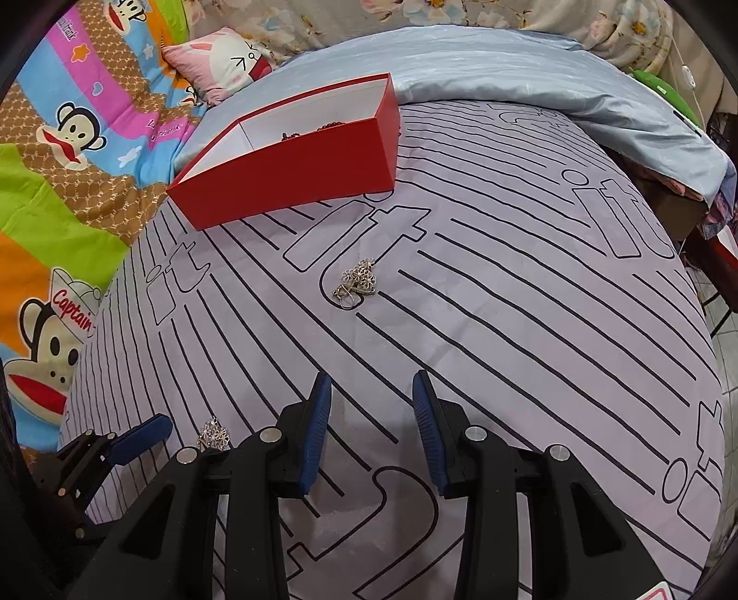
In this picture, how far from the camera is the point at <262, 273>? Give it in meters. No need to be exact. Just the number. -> 0.21
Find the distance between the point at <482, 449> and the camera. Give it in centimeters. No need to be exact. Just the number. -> 7
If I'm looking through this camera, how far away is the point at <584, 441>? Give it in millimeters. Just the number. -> 97
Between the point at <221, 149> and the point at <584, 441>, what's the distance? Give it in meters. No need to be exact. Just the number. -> 0.45
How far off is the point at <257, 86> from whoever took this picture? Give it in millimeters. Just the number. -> 624
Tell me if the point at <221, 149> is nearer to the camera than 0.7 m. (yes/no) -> yes
